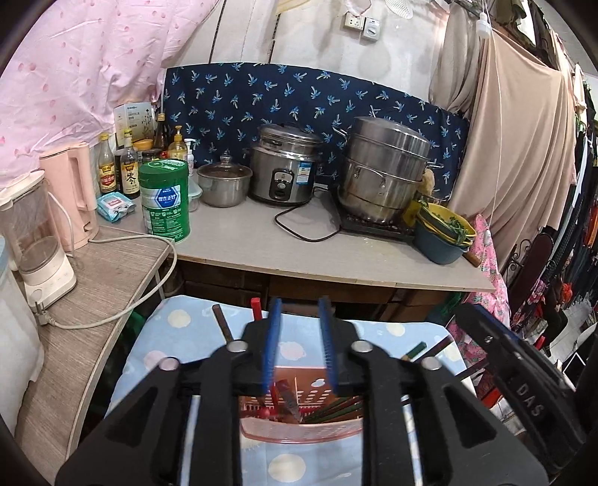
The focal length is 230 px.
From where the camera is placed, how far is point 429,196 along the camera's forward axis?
80.1 cm

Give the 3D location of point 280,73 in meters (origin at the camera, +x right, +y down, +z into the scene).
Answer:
(-0.077, -0.685, 0.750)

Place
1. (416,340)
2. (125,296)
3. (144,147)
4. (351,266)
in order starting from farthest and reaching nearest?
(144,147)
(351,266)
(416,340)
(125,296)

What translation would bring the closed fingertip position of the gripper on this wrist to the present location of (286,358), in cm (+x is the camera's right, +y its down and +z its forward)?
(-2.4, 16.8, 23.6)

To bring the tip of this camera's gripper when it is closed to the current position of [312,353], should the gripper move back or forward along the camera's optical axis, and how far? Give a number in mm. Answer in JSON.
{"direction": "forward", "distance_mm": 254}

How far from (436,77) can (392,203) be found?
0.83 m

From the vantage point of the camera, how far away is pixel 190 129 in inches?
35.00

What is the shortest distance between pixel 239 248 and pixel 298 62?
0.88 meters

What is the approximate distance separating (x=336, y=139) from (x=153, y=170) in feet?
2.48

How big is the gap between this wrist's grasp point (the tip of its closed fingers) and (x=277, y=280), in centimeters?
53.9

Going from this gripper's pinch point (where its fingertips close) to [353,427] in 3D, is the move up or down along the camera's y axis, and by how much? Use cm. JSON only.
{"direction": "down", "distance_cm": 18.7}

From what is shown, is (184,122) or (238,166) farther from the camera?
(184,122)

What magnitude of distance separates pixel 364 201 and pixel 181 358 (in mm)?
642

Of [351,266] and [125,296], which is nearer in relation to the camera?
[125,296]

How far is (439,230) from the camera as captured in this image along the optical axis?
0.63m

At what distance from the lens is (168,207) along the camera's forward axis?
1.498 ft

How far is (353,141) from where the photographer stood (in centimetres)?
66.2

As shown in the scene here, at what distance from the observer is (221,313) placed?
0.19m

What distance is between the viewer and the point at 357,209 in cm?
72.6

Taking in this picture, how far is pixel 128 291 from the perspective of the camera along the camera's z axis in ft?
1.07

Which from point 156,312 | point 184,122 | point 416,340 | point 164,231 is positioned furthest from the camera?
point 184,122

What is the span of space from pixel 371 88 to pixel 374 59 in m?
0.22

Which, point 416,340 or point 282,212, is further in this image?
point 282,212

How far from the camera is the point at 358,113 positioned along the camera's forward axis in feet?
2.78

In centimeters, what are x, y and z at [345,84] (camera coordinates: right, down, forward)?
(18.7, -65.2, 77.5)

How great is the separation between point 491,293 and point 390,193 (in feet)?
2.16

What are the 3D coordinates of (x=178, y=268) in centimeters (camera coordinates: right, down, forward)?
(-37.6, 7.9, 63.7)
